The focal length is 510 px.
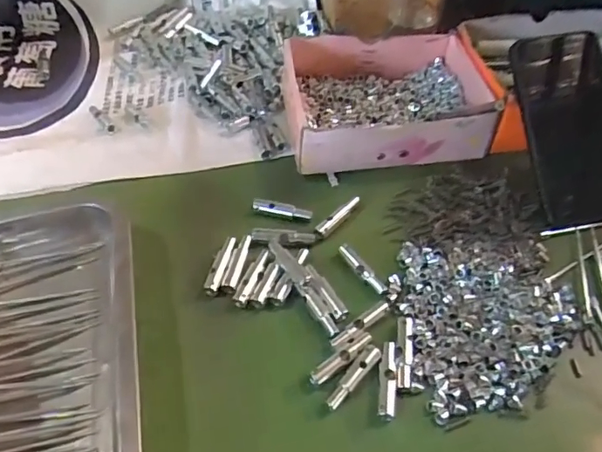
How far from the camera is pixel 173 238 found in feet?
1.39

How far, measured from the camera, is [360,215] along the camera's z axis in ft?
1.42

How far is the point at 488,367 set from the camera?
34.1cm

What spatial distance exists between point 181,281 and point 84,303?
7.3 cm

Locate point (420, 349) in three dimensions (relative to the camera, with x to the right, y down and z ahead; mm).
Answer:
(82, 85, 350)

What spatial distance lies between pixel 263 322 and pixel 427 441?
13.5cm

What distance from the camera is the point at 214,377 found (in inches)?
13.63

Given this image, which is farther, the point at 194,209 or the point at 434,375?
the point at 194,209

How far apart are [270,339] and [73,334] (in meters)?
0.14

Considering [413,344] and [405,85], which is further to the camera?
[405,85]

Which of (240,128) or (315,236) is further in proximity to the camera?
(240,128)

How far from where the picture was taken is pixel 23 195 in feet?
1.50

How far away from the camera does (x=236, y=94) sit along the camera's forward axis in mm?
514

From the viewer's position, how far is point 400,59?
1.705ft

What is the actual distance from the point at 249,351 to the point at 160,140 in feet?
0.79

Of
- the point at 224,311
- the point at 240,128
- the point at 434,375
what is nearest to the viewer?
the point at 434,375

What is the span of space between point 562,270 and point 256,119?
0.30 metres

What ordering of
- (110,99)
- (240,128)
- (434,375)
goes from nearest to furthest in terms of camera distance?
(434,375) → (240,128) → (110,99)

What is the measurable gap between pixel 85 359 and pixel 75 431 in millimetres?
48

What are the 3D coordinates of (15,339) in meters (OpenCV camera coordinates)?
(-0.207, 0.082, 0.371)

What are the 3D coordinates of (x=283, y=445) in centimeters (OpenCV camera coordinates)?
(-1.1, 13.7, 31.9)

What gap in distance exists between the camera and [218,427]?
1.066 ft

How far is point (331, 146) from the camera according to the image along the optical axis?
429mm
